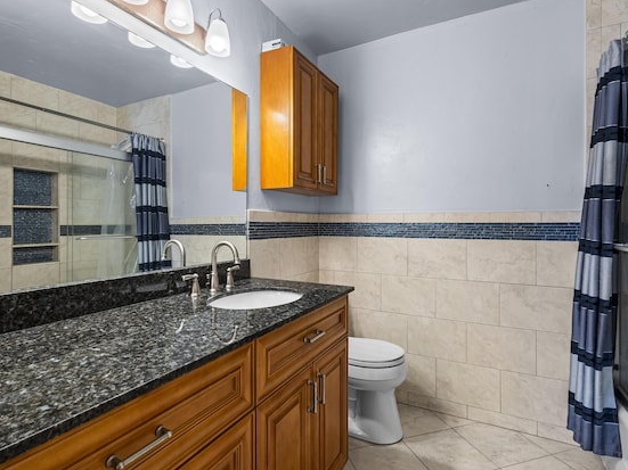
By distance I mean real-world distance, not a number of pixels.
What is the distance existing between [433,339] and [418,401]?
16.9 inches

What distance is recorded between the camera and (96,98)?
4.22 ft

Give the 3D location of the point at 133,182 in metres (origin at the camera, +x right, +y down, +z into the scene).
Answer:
(-0.71, -0.21, 1.43)

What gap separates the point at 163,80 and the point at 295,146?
767 millimetres

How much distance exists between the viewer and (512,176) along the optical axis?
2186 millimetres

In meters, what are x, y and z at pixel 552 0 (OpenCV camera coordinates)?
(1.35, -1.33, 2.07)

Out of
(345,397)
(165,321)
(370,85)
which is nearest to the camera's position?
(165,321)

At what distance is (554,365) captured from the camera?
2.08 meters

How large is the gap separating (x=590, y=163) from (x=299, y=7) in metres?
1.79

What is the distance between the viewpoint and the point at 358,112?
263 cm

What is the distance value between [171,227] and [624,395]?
7.11ft

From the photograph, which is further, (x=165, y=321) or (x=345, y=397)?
(x=345, y=397)

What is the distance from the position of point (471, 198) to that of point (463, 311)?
2.33ft

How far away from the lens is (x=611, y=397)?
166cm

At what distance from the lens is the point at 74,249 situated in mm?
1208

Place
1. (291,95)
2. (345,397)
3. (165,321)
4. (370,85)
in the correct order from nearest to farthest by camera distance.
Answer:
(165,321) < (345,397) < (291,95) < (370,85)

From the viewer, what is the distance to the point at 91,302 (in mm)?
1240

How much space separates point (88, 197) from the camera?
124 cm

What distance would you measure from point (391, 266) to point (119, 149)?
71.1 inches

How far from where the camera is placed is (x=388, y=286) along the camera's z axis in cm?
255

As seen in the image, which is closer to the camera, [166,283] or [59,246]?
[59,246]

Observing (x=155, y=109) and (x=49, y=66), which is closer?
(x=49, y=66)

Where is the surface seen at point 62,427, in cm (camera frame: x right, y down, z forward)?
(-39, 30, 57)
